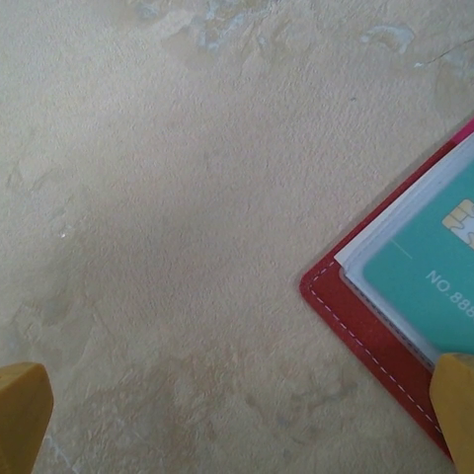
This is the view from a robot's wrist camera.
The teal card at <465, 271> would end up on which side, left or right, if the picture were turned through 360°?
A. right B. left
A
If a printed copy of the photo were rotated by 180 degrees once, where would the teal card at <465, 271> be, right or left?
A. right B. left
B
